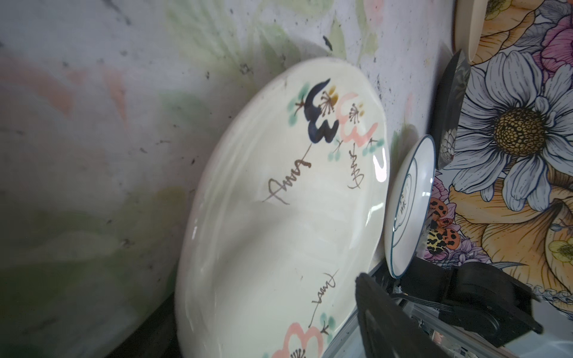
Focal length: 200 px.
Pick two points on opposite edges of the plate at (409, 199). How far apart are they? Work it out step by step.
Actual size ≈ 18.5 cm
Edge pixels: (395, 277), (419, 139)
Size in the image = √((419 - 395)² + (277 - 139)²) = 140 px
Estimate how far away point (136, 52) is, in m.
0.068
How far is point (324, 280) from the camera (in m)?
0.157
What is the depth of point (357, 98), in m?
0.136
